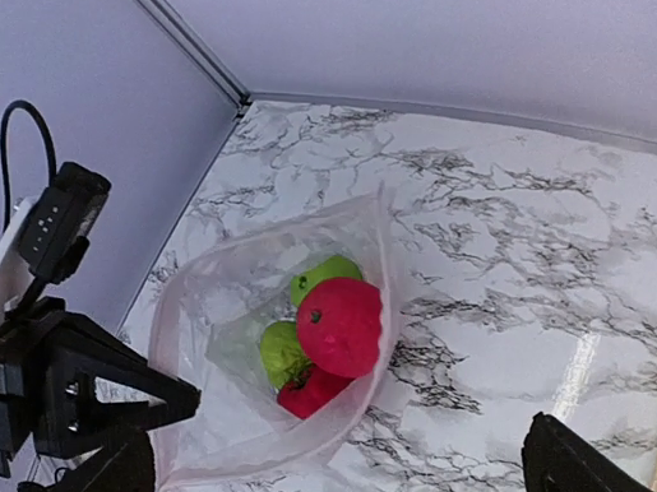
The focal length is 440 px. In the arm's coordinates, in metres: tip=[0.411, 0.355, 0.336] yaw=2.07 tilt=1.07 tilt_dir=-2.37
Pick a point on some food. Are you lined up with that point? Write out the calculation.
Food: at (339, 312)
Going straight down, the gripper lands at: (493, 458)
Error right in the picture ≈ -0.079 m
Error up in the picture ≈ 0.110 m
Picture right, in the arm's axes = (cos(yaw), sin(yaw)) = (cos(2.07), sin(2.07)) = (-0.479, 0.878)
Picture up, in the arm's axes = (-sin(yaw), cos(yaw)) = (-0.878, -0.479)
Move = error right · picture right + error up · picture up = -0.079 · (-0.479, 0.878) + 0.110 · (-0.878, -0.479) = (-0.059, -0.122) m
Goal = tip + move = (0.411, 0.355) + (-0.059, -0.122) = (0.352, 0.233) m
Length of the move = √((-0.059)² + (-0.122)²) = 0.136 m
Lined up (within 0.02 m)? 0.136 ≥ 0.02, so no
